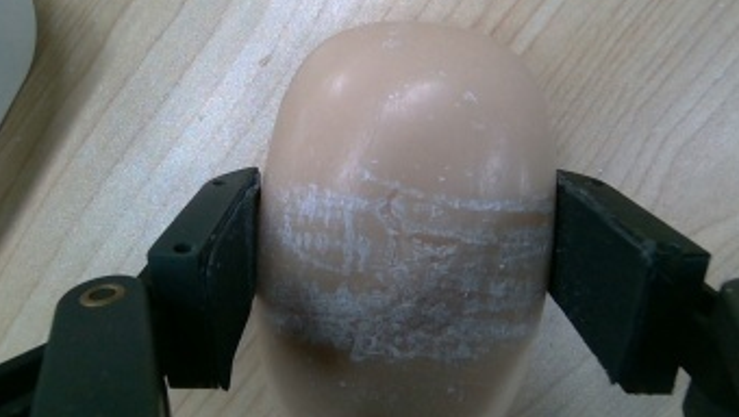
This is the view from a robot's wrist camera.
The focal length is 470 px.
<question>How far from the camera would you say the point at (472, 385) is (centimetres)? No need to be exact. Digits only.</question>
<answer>8</answer>
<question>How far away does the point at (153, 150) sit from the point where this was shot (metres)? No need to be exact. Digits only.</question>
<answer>0.11</answer>
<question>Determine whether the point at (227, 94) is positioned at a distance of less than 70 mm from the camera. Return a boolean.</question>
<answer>false</answer>
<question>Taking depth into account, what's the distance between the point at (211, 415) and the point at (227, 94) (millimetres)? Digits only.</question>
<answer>81</answer>
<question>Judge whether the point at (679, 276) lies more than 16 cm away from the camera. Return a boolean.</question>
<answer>false</answer>
